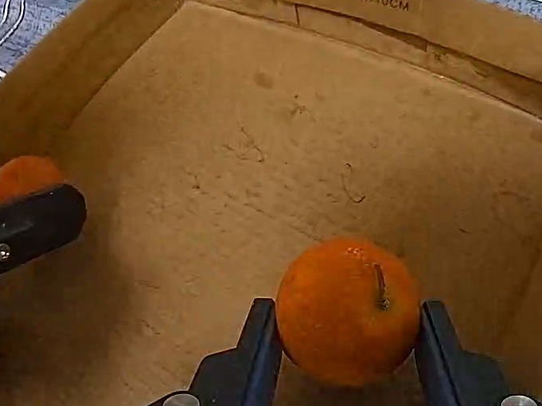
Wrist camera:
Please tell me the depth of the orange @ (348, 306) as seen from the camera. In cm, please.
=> Around 10.3 cm.
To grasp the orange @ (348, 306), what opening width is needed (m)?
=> 0.032 m wide.
